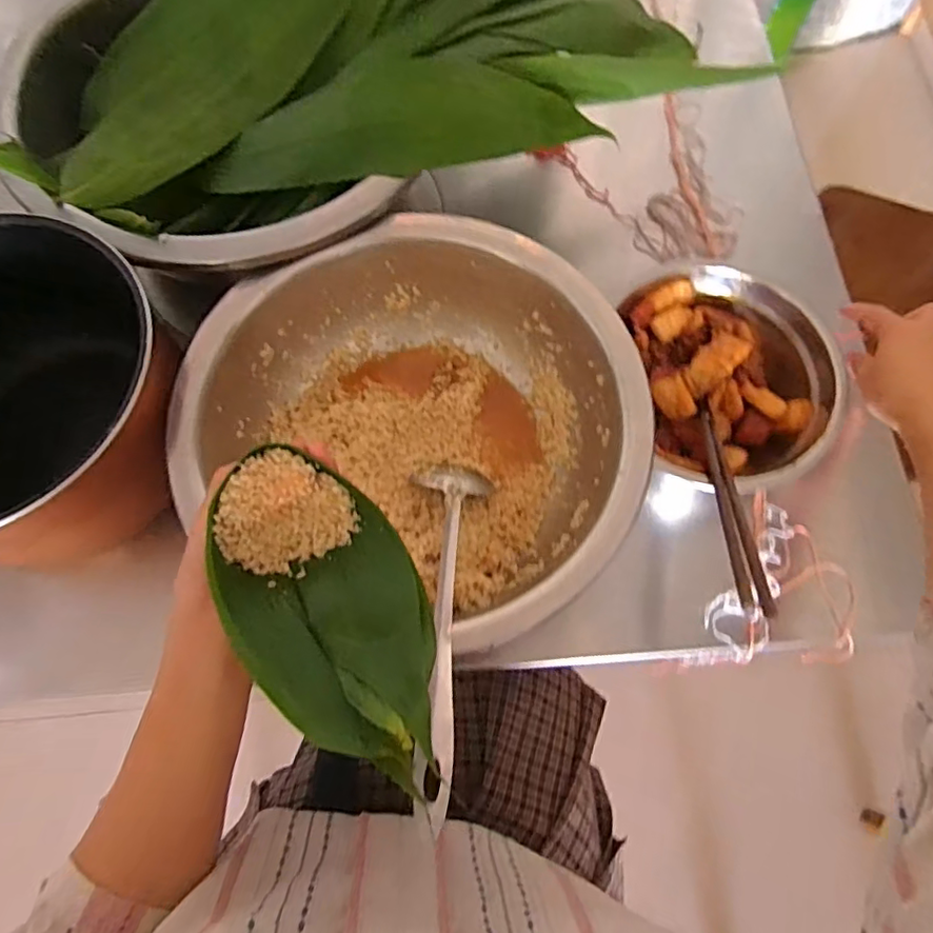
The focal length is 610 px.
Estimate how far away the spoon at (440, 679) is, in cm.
38.2
